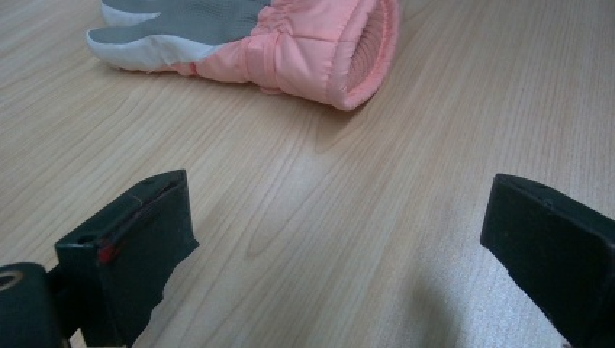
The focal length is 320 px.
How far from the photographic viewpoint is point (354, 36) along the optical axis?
14.0 centimetres

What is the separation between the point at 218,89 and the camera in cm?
19.3

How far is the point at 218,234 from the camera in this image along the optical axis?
0.136m

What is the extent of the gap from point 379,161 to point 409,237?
0.039 meters

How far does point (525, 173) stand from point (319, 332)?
4.41 inches

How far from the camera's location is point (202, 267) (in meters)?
0.128

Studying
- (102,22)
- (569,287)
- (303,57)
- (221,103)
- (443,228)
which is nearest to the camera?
(569,287)

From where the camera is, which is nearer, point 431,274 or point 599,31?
point 431,274

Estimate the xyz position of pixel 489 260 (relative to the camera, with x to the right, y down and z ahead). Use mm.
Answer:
(69, 33, 119)

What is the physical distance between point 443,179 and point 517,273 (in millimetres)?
64

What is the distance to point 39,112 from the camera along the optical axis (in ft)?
0.647

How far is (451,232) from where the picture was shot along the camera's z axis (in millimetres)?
126

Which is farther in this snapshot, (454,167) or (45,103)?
(45,103)

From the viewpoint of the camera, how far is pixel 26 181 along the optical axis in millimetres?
164

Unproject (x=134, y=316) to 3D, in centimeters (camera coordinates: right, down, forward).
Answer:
(-3.7, 3.1, 6.7)

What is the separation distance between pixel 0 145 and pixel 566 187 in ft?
0.966

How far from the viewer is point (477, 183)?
0.138 meters
